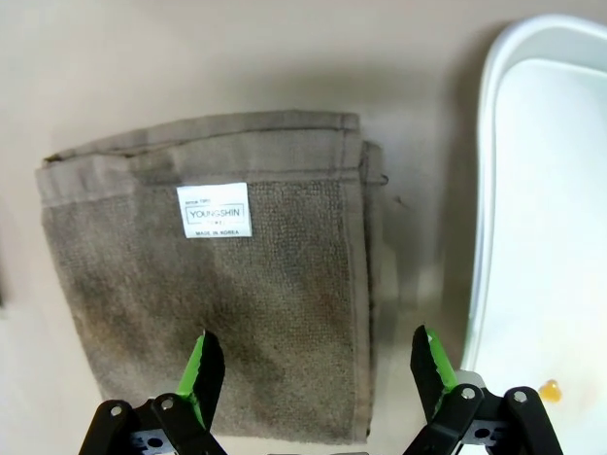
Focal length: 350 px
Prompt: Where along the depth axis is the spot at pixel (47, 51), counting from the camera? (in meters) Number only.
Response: 0.136

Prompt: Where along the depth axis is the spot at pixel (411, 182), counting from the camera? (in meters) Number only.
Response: 0.145

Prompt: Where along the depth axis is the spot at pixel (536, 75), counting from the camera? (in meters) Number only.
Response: 0.125

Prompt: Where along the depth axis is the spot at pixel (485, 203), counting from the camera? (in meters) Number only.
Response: 0.118

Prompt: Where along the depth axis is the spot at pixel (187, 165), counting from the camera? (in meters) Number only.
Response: 0.138

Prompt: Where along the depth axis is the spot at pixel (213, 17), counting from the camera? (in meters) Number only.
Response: 0.131

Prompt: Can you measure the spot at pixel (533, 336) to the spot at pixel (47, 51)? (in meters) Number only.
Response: 0.304

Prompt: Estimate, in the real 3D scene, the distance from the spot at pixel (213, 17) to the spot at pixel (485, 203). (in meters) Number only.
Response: 0.133

